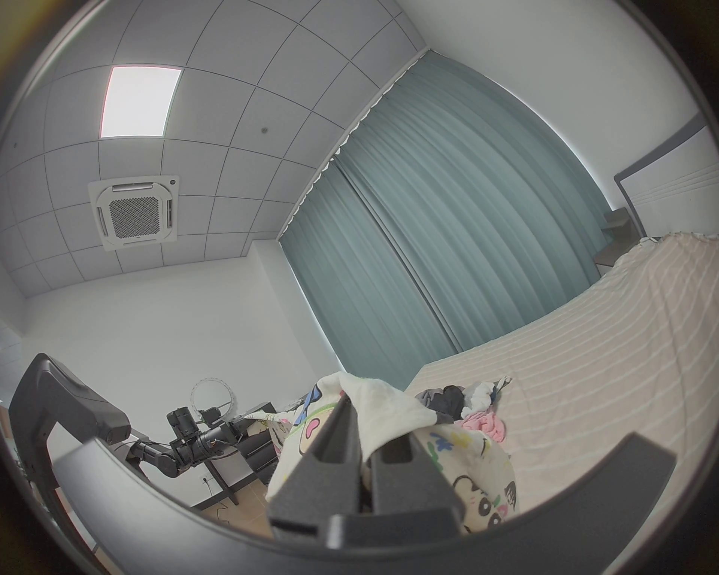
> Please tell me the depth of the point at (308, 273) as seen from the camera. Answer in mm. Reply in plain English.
The range from the camera to the point at (308, 273) is 2720 millimetres.
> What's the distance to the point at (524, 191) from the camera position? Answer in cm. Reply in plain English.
The distance from the camera to the point at (524, 191) is 108.2 centimetres.
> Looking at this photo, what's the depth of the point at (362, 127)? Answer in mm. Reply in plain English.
From where the picture was taken, the point at (362, 127) is about 1784 millimetres away.
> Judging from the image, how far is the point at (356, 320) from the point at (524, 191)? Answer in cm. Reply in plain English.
The 3D distance between the point at (356, 320) and the point at (524, 191) comes to 210.7 centimetres.
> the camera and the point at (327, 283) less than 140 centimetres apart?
no
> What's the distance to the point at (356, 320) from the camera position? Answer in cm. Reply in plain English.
Looking through the camera, the point at (356, 320) is about 233.5 centimetres away.
